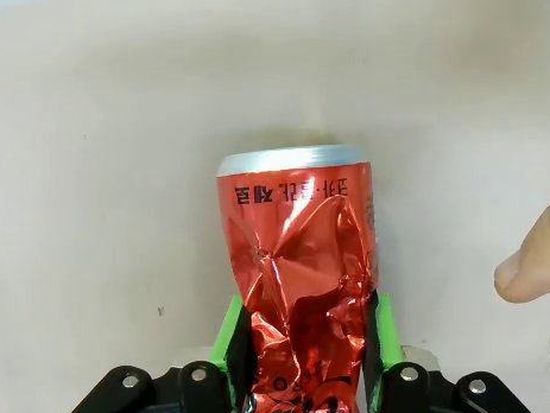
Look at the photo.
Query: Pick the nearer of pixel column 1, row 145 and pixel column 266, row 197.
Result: Pixel column 266, row 197 is nearer the lens.
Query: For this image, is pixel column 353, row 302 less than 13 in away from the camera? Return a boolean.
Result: true
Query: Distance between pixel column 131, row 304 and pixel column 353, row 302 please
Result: ~3.9 in
